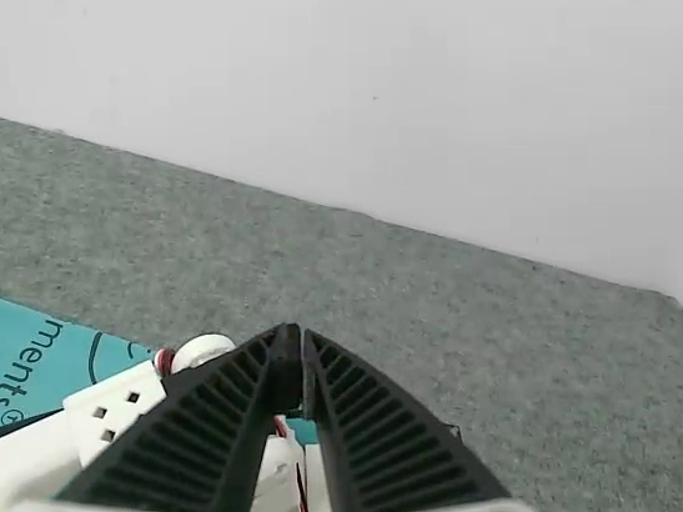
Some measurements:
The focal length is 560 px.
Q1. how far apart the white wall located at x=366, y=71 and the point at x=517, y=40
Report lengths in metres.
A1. ~0.133 m

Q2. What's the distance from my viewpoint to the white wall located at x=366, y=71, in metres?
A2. ~0.510 m

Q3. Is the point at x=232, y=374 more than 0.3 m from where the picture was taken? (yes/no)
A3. No

